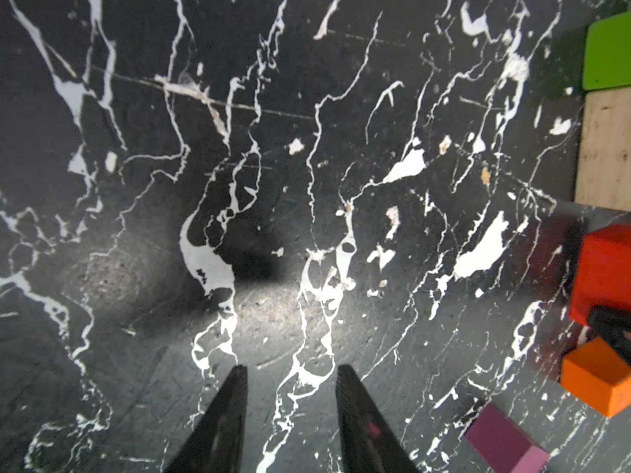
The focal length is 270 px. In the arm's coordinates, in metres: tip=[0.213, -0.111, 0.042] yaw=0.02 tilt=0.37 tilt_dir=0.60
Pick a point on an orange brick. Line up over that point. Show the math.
Orange brick: pixel (599, 379)
Where the gripper would land: (273, 327)
Gap right in the picture ~ 0.224 m
Gap up in the picture ~ -0.069 m
Picture right, in the arm's axes = (cos(yaw), sin(yaw)) = (cos(0.02), sin(0.02)) = (1.000, 0.020)
Picture up, in the arm's axes = (-sin(yaw), cos(yaw)) = (-0.020, 1.000)
Move = gap right * picture right + gap up * picture up = 0.224 * (1.000, 0.020) + (-0.069) * (-0.020, 1.000) = (0.225, -0.065) m
Target = tip + move = (0.213, -0.111) + (0.225, -0.065) = (0.438, -0.176) m
Length of the move = sqrt(0.225**2 + (-0.065)**2) = 0.234 m
Lined up before moving (within 0.02 m)? 0.234 >= 0.02, so no
